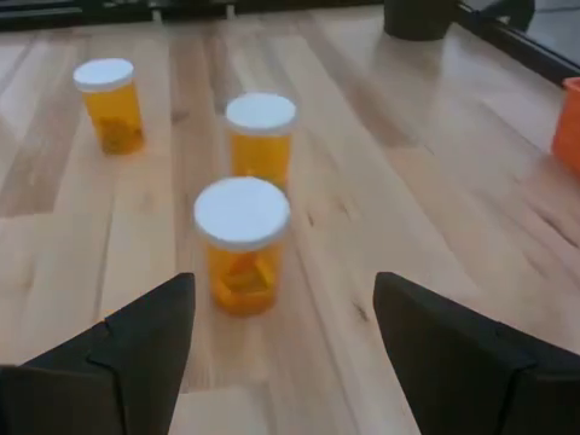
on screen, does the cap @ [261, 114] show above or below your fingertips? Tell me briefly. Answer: In the shot, the cap @ [261, 114] is above the fingertips.
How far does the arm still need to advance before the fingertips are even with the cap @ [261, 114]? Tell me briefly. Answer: Estimated 6.3 in.
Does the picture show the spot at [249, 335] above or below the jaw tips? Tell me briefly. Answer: In the picture, the spot at [249, 335] is below the jaw tips.
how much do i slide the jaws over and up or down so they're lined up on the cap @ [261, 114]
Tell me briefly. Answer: About 0.1 in left and 1.2 in up.
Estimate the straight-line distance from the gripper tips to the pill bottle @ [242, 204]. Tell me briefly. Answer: 3.4 in, roughly.
